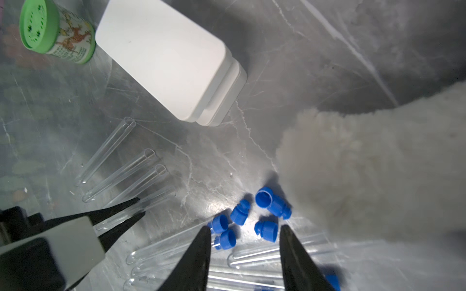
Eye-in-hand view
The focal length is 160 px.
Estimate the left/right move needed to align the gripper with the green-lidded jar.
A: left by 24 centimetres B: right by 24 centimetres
A
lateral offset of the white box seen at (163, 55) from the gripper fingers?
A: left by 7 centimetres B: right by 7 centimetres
A
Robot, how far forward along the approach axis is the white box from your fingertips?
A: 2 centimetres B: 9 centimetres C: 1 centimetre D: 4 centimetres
B
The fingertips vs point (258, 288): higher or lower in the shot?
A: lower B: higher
B
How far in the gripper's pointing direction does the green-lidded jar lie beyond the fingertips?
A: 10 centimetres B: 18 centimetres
B
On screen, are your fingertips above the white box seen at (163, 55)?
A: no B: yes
A
